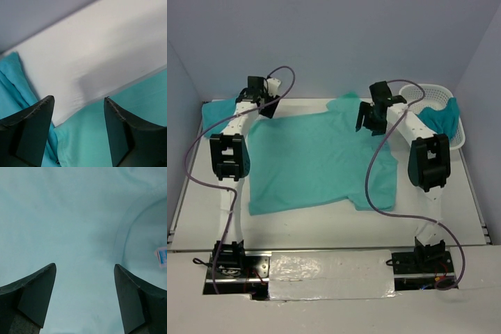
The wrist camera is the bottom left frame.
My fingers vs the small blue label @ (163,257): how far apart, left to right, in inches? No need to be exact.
4 in right.

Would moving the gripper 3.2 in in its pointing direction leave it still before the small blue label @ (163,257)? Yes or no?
No.

